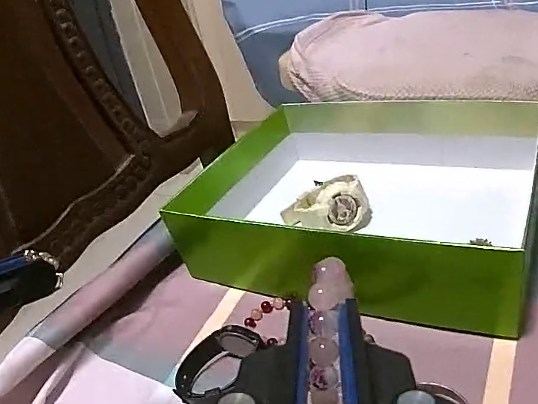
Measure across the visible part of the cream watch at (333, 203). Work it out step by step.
Physical span ≈ 7.0 cm
Opposite edges: (292, 203), (369, 203)
Span in pixels = 369 - 292 = 77 px
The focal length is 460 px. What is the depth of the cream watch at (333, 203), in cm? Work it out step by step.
Distance from the camera = focal length × physical span / span in pixels = 460 × 7.0 / 77 = 41.8 cm
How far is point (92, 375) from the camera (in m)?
0.305
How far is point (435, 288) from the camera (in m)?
0.267
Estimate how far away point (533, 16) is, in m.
0.634
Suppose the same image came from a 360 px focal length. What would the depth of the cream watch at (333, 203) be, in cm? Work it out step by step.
Distance from the camera = focal length × physical span / span in pixels = 360 × 7.0 / 77 = 32.7 cm
